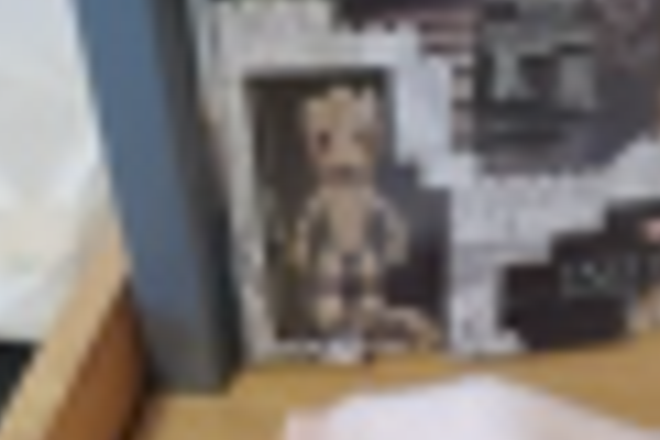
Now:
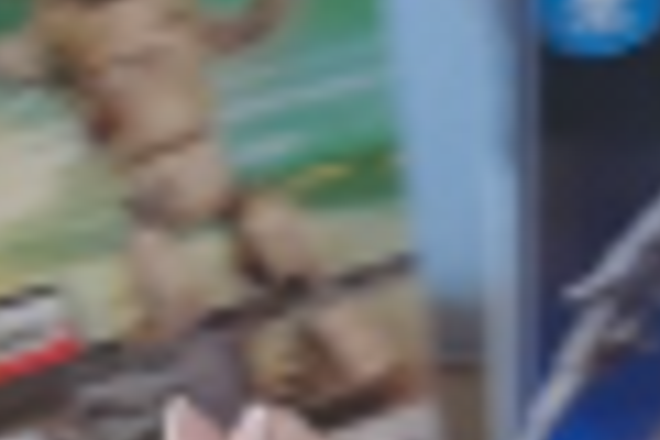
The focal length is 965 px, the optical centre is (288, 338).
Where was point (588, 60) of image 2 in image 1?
out of view
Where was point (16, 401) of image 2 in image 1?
out of view
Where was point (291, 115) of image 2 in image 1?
out of view
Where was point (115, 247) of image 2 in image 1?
out of view
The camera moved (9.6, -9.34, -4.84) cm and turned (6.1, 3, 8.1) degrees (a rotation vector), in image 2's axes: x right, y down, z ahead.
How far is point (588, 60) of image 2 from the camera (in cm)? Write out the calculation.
In image 1: out of view, so can't triangulate
Depth ~ 23.6 cm
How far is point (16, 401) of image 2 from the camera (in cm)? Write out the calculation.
In image 1: out of view, so can't triangulate
Depth ~ 30.9 cm
